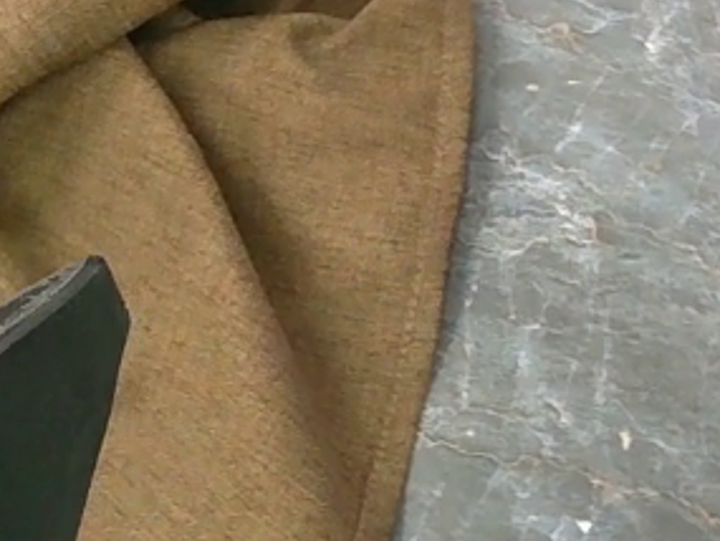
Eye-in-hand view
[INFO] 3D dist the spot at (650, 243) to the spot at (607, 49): 66 millimeters.
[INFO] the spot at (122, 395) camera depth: 295 millimeters.
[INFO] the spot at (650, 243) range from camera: 298 millimeters.
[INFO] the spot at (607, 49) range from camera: 325 millimeters.
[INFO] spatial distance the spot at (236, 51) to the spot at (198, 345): 82 millimeters.
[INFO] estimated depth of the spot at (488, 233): 308 millimeters.
